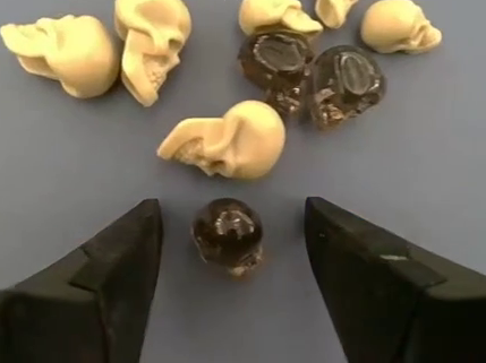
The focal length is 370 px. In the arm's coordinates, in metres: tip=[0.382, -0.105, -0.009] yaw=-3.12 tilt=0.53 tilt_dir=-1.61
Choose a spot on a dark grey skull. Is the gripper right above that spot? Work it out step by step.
Dark grey skull: at (228, 233)
Where the gripper would land: (230, 220)
Offset right in the picture ≈ -0.002 m
Offset up in the picture ≈ -0.003 m
Picture right, in the arm's axes = (cos(yaw), sin(yaw)) = (cos(-3.12), sin(-3.12)) = (-1.000, -0.022)
Picture up, in the arm's axes = (-sin(yaw), cos(yaw)) = (0.022, -1.000)
Move = offset right × picture right + offset up × picture up = -0.002 × (-1.000, -0.022) + (-0.003) × (0.022, -1.000) = (0.002, 0.003) m
Goal = tip + move = (0.382, -0.105) + (0.002, 0.003) = (0.384, -0.102) m
Length of the move = √(0.002² + 0.003²) = 0.004 m
Lined up (within 0.02 m)? 0.004 < 0.02, so yes
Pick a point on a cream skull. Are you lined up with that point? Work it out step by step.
Cream skull: at (223, 141)
Where the gripper would land: (230, 220)
Offset right in the picture ≈ -0.004 m
Offset up in the picture ≈ 0.020 m
Picture right, in the arm's axes = (cos(yaw), sin(yaw)) = (cos(-3.12), sin(-3.12)) = (-1.000, -0.022)
Picture up, in the arm's axes = (-sin(yaw), cos(yaw)) = (0.022, -1.000)
Move = offset right × picture right + offset up × picture up = -0.004 × (-1.000, -0.022) + 0.020 × (0.022, -1.000) = (0.004, -0.020) m
Goal = tip + move = (0.382, -0.105) + (0.004, -0.020) = (0.386, -0.125) m
Length of the move = √(0.004² + (-0.020)²) = 0.02040 m
Lined up (within 0.02 m)? 0.02040 ≥ 0.02, so no
